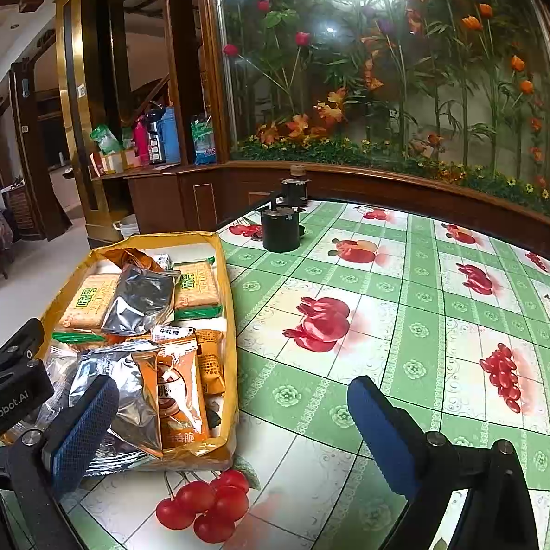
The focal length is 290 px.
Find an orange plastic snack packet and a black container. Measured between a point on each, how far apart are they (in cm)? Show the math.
Orange plastic snack packet: pixel (184, 424), depth ~ 16.8 cm
Black container: pixel (279, 222), depth ~ 39.6 cm
Difference across the image ~ 21.1 cm
Depth difference = 39.6 - 16.8 = 22.8 cm
Straight-line distance = sqrt(difference across the image**2 + depth difference**2) = sqrt(21.1**2 + 22.8**2) = 31.1 cm
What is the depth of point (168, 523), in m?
0.13
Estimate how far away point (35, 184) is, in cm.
277.3
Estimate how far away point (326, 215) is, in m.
0.54
